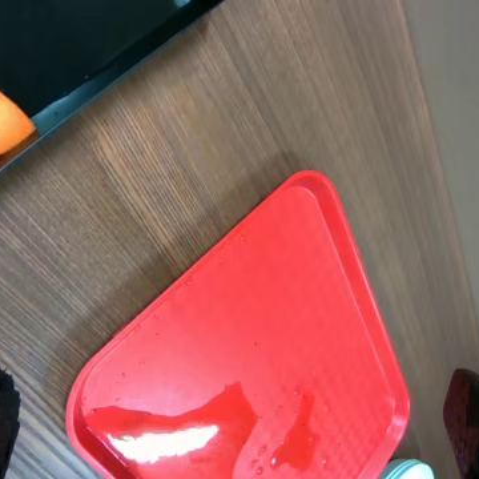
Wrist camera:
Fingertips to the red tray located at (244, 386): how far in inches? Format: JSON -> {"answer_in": 12.1}
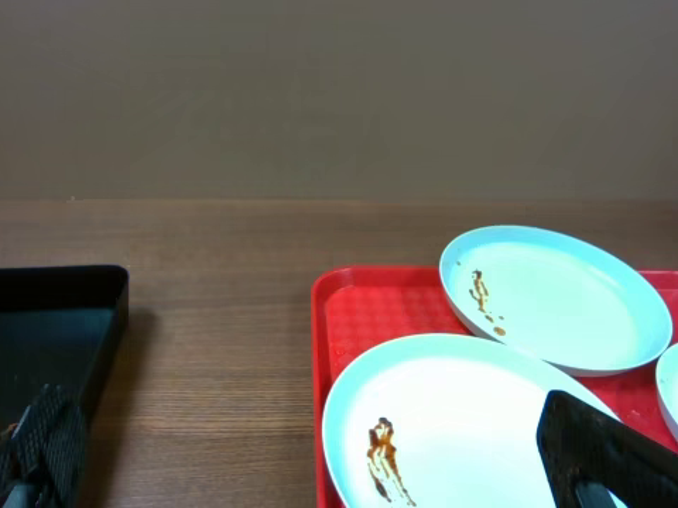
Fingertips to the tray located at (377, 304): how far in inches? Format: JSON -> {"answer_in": 12.7}
